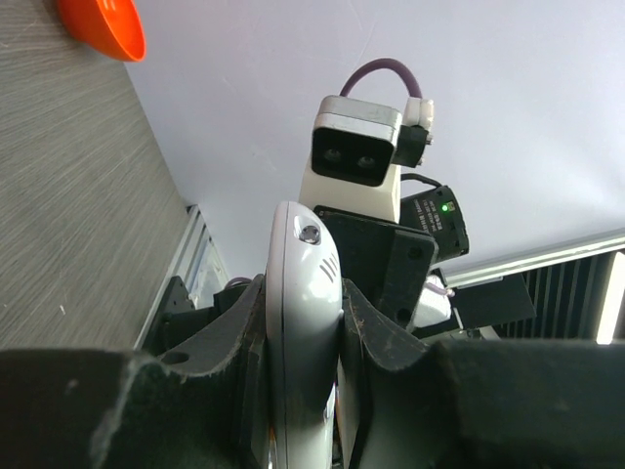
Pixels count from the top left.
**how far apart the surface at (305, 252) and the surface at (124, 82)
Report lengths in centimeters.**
Around 55.2 centimeters

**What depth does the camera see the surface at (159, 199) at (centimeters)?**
Around 55.9 centimeters

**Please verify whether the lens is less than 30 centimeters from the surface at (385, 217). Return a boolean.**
True

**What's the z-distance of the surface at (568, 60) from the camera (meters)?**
Around 0.639 meters

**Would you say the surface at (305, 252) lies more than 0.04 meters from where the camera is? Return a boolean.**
True

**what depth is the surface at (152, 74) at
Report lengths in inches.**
Around 22.8 inches

